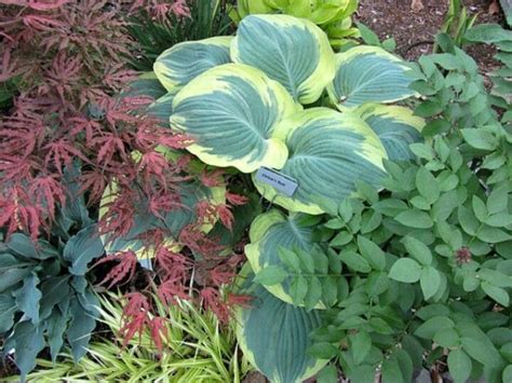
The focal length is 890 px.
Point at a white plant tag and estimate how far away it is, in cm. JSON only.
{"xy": [278, 180], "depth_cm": 173.3}
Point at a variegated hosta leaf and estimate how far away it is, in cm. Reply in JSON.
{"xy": [325, 159], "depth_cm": 176.5}
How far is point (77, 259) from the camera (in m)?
1.831
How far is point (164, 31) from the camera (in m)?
2.150
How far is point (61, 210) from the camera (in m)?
1.867
